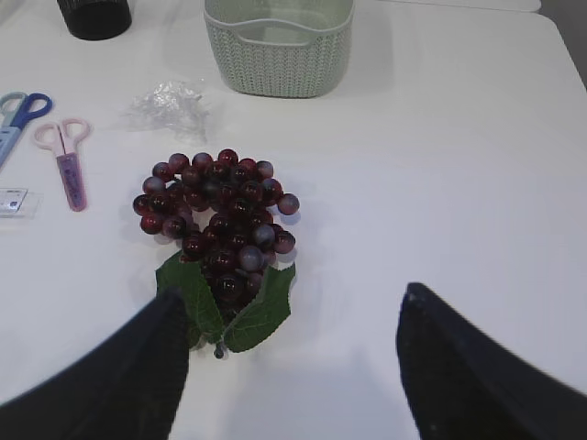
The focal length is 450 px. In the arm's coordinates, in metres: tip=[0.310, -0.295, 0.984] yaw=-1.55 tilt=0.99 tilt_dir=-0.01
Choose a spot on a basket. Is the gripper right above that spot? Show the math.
Basket: pixel (276, 48)
Going straight down, the gripper lands at: (271, 413)
Offset right in the image ≈ 0.003 m
Offset up in the image ≈ 0.330 m
Image right, in the arm's axes = (cos(yaw), sin(yaw)) = (cos(-1.55), sin(-1.55)) = (0.021, -1.000)
Image up, in the arm's axes = (-sin(yaw), cos(yaw)) = (1.000, 0.021)
Move = offset right × image right + offset up × image up = 0.003 × (0.021, -1.000) + 0.330 × (1.000, 0.021) = (0.330, 0.004) m
New position = tip + move = (0.310, -0.295) + (0.330, 0.004) = (0.640, -0.291) m
Length of the move = √(0.330² + 0.004²) = 0.330 m
Lined up (within 0.02 m)? 0.330 ≥ 0.02, so no
